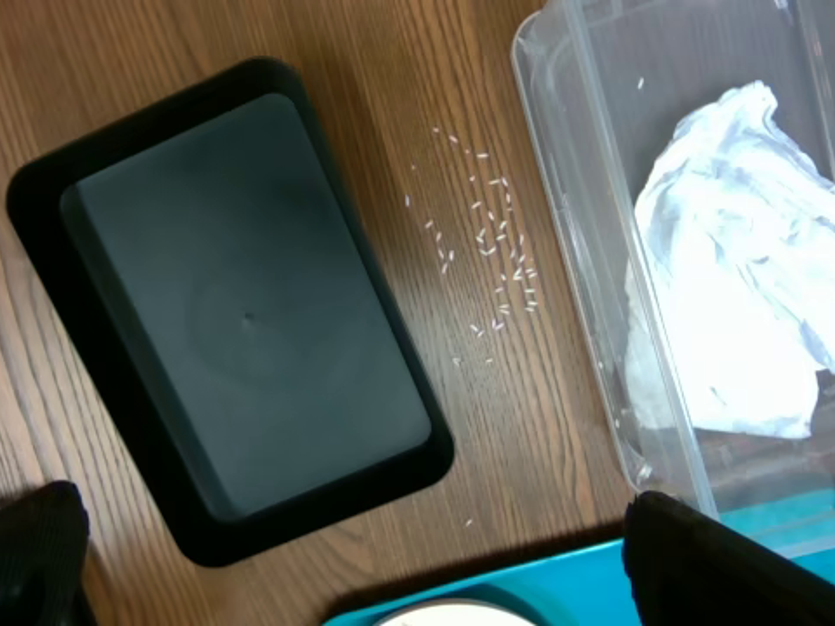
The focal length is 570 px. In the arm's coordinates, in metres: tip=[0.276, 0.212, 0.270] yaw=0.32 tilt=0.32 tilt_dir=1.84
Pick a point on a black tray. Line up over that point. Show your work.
Black tray: pixel (185, 218)
Going straight down, the gripper lands at: (350, 309)
Error right in the picture: about -0.107 m
Error up in the picture: about 0.058 m
Picture right, in the arm's axes = (cos(yaw), sin(yaw)) = (cos(0.32), sin(0.32)) = (0.949, 0.315)
Picture up, in the arm's axes = (-sin(yaw), cos(yaw)) = (-0.315, 0.949)
Move = error right * picture right + error up * picture up = -0.107 * (0.949, 0.315) + 0.058 * (-0.315, 0.949) = (-0.120, 0.021) m
Target = tip + move = (0.276, 0.212) + (-0.120, 0.021) = (0.156, 0.233) m
Length of the move = sqrt((-0.120)^2 + 0.021^2) = 0.122 m
Lined up already (within 0.02 m)? 0.122 >= 0.02, so no
